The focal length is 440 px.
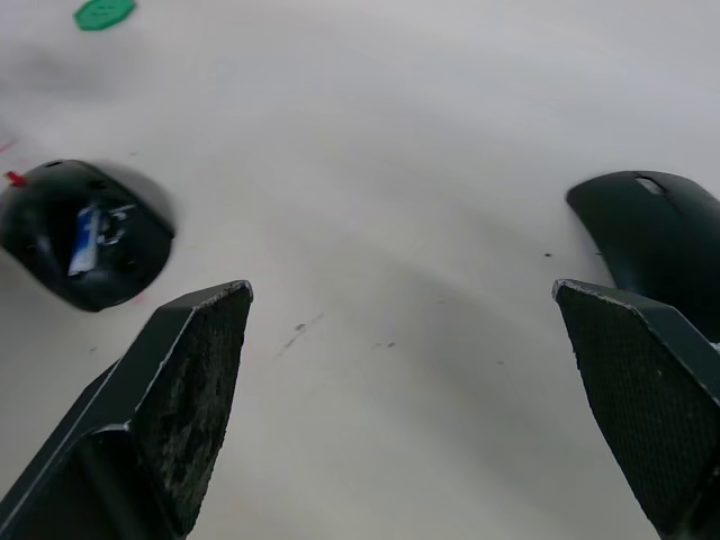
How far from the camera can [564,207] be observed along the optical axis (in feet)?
0.660

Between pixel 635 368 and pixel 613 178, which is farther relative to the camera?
pixel 613 178

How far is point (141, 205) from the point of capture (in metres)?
0.218

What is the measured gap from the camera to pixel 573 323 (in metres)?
0.093

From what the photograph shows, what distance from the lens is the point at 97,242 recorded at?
0.661ft

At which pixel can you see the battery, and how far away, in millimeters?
(86, 237), 202 millimeters

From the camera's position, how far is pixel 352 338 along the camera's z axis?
18.1cm

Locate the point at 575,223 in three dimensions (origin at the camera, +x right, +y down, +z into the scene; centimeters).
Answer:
(9.7, -1.9, 19.6)

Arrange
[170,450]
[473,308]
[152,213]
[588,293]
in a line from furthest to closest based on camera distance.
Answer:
1. [152,213]
2. [473,308]
3. [588,293]
4. [170,450]

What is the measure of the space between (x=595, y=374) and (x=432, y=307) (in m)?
0.099

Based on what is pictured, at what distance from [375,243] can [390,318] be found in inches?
1.55

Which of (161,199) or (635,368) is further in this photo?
(161,199)

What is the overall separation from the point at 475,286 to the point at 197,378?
13.6 centimetres

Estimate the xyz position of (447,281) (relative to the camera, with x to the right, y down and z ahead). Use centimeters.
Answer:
(3.8, 0.7, 18.8)

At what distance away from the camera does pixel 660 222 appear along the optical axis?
168mm

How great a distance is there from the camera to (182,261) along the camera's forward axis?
0.222 m

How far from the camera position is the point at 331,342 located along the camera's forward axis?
0.595ft

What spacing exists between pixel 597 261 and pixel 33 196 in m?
0.260
